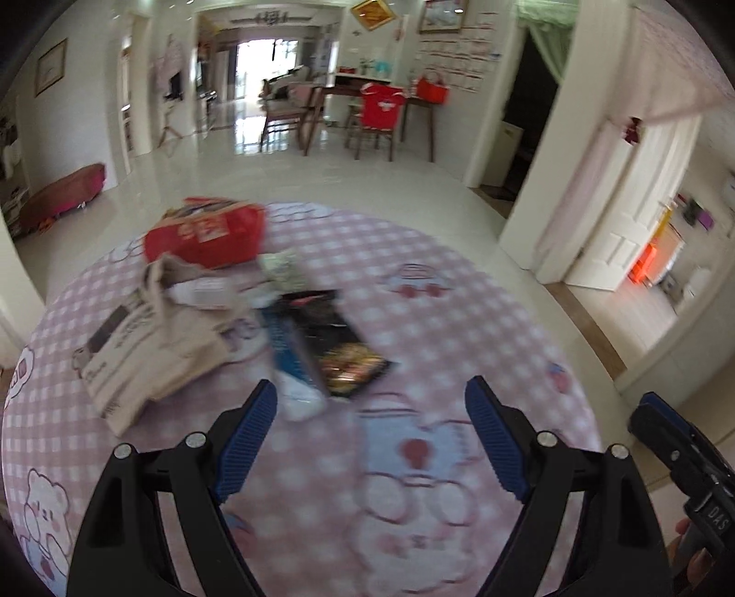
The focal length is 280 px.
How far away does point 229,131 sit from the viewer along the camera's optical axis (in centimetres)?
302.0

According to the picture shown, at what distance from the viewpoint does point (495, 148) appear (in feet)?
7.468

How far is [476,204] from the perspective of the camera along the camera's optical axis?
221.8 centimetres

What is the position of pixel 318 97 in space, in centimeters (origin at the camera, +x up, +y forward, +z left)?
(200.5, 210.3, 48.8)

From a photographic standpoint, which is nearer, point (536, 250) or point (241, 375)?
point (241, 375)

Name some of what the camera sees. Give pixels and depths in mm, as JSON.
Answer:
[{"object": "black foil wrapper", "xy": [340, 340], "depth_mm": 197}, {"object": "red snack bag", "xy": [206, 237], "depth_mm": 220}, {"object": "blue-and-white tube-like packet", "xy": [294, 363], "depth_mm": 182}, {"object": "beige printed paper bag", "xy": [147, 340], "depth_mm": 154}]

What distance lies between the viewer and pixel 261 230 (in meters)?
0.241

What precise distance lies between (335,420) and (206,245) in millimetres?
188

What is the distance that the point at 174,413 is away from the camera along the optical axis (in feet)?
0.464

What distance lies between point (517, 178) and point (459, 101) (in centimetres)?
110.9

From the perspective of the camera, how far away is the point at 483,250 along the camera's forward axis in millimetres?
1701

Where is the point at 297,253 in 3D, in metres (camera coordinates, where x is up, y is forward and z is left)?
(0.054, 0.265, 0.069)

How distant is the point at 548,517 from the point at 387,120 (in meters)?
2.860

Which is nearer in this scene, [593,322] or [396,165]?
[593,322]

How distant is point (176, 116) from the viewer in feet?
8.386

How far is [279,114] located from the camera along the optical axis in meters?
2.194

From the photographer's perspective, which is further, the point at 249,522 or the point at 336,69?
the point at 336,69

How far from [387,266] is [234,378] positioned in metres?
0.172
